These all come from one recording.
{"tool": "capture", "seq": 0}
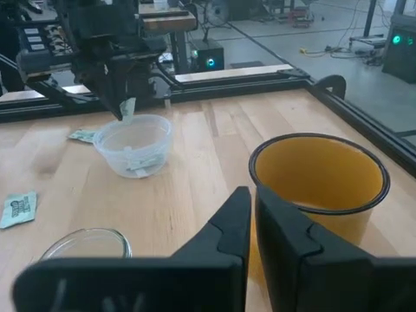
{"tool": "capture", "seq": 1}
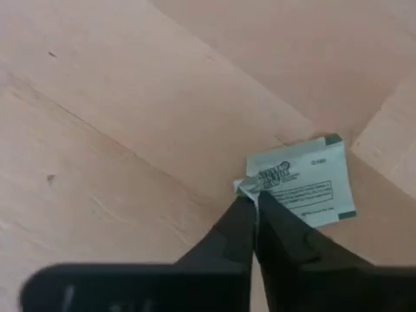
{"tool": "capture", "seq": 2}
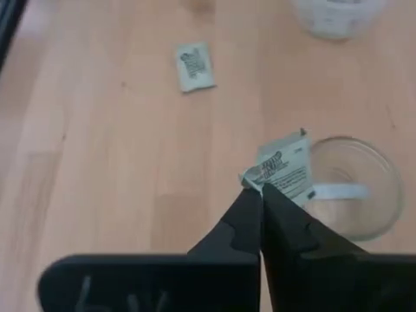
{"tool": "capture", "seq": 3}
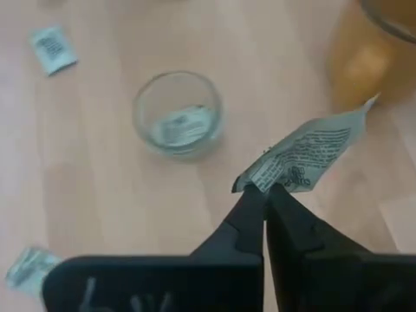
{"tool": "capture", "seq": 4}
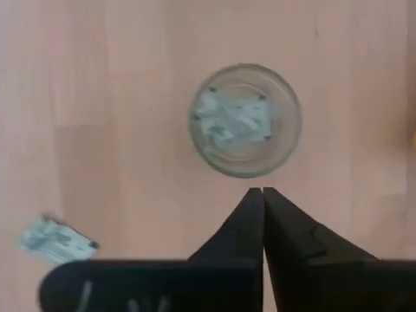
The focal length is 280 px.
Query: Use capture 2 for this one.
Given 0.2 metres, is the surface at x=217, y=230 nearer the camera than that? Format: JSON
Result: {"estimate": true}
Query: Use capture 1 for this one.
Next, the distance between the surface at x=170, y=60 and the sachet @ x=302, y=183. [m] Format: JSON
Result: {"estimate_m": 0.059}
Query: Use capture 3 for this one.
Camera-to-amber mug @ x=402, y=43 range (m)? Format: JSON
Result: {"estimate_m": 0.171}
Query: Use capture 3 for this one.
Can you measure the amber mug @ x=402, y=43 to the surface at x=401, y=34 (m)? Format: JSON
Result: {"estimate_m": 0.006}
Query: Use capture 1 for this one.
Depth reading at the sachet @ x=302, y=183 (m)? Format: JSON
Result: {"estimate_m": 0.093}
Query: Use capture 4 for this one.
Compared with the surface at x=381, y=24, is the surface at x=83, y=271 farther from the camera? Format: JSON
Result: {"estimate": false}
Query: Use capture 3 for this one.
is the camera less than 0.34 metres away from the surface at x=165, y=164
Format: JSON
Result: {"estimate": true}
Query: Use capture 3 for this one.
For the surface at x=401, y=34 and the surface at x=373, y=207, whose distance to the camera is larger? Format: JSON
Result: {"estimate": "surface at x=373, y=207"}
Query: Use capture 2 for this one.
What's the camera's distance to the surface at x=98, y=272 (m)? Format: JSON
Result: {"estimate_m": 0.036}
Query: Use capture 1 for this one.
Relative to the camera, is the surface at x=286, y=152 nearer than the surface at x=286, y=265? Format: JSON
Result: {"estimate": false}
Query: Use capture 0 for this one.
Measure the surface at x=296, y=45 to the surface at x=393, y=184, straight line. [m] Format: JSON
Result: {"estimate_m": 4.053}
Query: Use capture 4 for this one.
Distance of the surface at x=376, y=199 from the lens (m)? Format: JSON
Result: {"estimate_m": 0.220}
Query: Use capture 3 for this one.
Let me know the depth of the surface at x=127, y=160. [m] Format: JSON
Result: {"estimate_m": 0.260}
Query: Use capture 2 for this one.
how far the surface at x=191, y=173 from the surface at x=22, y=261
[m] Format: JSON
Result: {"estimate_m": 0.145}
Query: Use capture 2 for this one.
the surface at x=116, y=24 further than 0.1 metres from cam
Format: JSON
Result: {"estimate": true}
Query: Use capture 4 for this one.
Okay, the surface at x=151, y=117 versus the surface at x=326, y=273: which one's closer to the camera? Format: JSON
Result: {"estimate": "surface at x=326, y=273"}
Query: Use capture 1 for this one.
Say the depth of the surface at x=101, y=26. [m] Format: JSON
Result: {"estimate_m": 0.089}
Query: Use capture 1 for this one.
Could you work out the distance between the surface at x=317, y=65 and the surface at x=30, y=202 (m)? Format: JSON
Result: {"estimate_m": 0.105}
